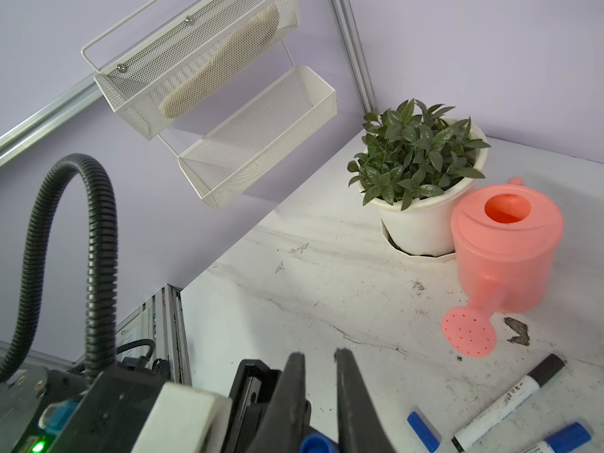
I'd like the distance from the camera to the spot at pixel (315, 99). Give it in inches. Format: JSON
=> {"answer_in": 22.6}
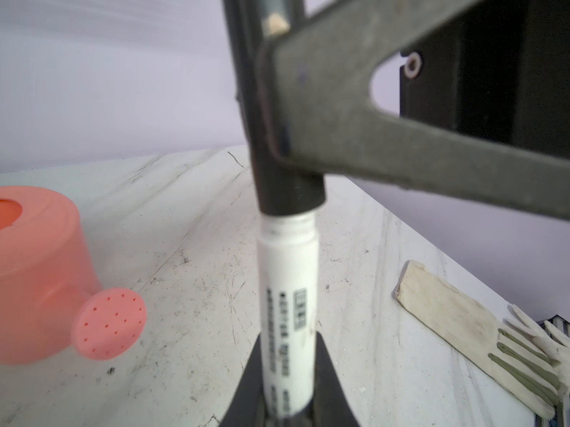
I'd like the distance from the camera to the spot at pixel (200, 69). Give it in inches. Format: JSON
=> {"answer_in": 18.4}
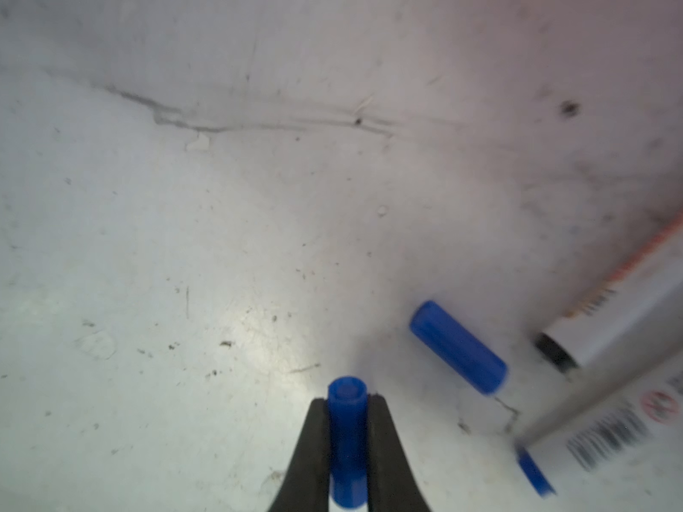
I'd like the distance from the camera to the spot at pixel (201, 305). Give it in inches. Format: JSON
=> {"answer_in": 4.7}
